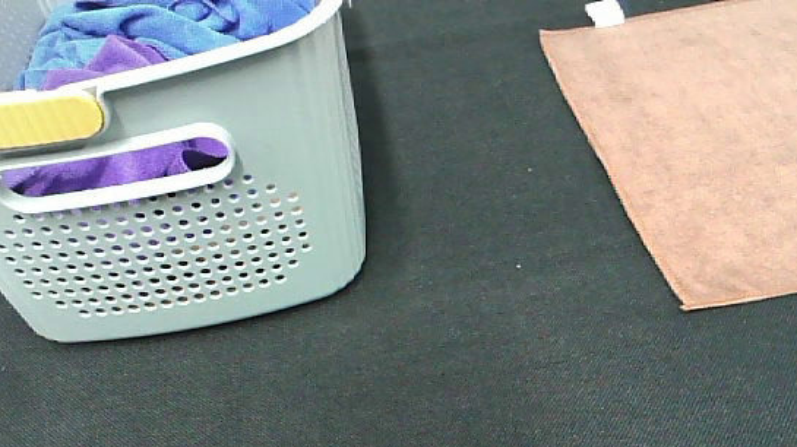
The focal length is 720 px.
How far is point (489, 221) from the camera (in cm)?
50.5
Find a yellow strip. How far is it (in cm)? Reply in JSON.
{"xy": [2, 126], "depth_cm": 33.0}
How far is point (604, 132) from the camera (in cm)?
55.2
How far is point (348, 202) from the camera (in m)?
0.43
